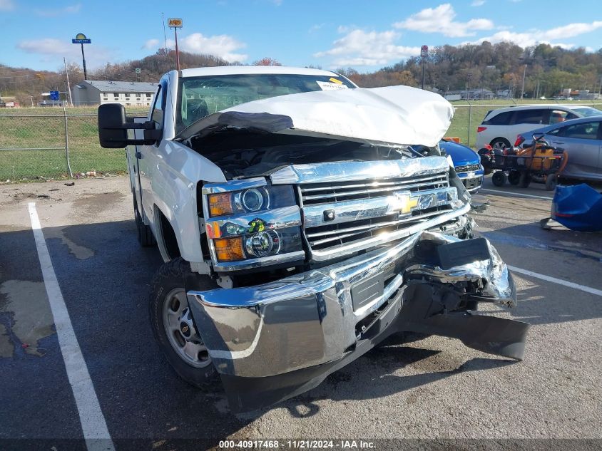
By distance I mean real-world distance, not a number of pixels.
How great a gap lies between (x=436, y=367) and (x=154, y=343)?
86.0 inches

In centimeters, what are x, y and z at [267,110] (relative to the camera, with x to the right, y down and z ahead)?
(-20, -71, 295)

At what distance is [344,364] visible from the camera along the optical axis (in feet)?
8.83

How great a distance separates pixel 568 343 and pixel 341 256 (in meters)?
2.21

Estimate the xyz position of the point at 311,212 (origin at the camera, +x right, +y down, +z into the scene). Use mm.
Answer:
(58, -72, 2691)

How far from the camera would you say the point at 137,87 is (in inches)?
2459

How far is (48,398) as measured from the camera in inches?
123

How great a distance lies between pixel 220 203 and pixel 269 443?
1363 mm

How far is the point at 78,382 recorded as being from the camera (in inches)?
130

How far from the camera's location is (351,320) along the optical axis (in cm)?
251

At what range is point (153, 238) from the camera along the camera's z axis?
20.9ft

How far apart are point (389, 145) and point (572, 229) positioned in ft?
16.0

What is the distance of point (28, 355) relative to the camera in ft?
12.2

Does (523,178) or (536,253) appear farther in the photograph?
(523,178)

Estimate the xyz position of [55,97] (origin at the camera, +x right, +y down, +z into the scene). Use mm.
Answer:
(-29976, -15575, 58477)

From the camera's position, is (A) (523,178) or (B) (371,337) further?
(A) (523,178)

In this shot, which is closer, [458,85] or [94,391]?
[94,391]

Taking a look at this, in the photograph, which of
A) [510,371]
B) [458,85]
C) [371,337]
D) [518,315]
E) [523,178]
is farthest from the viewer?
[458,85]

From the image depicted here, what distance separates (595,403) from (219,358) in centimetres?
235

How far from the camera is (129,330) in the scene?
13.4 feet

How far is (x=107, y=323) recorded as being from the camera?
4257mm

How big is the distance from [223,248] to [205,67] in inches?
114

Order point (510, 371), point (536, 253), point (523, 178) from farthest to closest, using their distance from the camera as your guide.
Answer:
point (523, 178), point (536, 253), point (510, 371)
